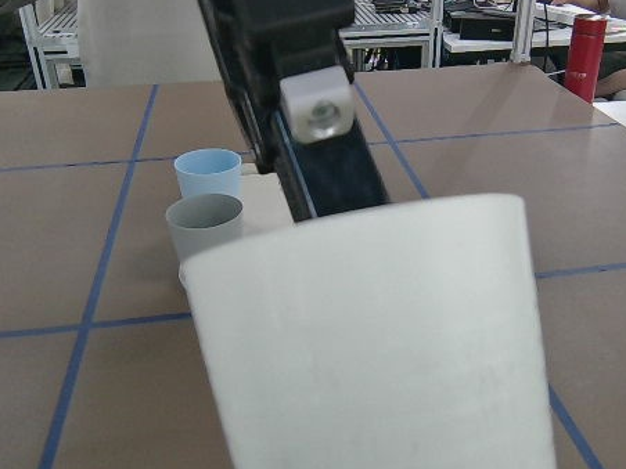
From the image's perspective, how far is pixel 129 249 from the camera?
2.503ft

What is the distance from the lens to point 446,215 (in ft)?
0.384

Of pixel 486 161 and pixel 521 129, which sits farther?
pixel 521 129

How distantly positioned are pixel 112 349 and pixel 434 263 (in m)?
0.541

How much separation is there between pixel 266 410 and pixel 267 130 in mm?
96

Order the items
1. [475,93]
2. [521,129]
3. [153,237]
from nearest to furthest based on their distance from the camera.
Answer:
[153,237], [521,129], [475,93]

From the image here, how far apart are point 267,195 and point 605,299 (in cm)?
44.4

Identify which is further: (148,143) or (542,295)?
(148,143)

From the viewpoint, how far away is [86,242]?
78.0cm

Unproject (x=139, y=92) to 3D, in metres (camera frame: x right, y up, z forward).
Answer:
(-0.345, 0.285, 1.295)

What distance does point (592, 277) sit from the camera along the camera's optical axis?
0.670 meters

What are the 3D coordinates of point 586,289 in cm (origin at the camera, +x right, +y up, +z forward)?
(28.4, -5.8, 65.0)

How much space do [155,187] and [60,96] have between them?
0.508m

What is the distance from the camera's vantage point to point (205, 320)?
0.438 feet

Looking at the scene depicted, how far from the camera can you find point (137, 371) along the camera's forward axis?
579mm

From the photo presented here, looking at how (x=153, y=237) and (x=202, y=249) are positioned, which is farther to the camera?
(x=153, y=237)

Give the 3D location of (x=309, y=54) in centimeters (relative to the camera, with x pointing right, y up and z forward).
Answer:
(-0.1, 4.8, 17.1)

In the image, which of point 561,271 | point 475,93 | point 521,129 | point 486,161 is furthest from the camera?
point 475,93

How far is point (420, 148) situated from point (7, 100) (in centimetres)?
81.6

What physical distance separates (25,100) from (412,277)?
131.5cm

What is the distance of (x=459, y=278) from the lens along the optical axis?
0.118 m

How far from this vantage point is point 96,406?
1.786 ft

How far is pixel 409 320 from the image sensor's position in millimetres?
116
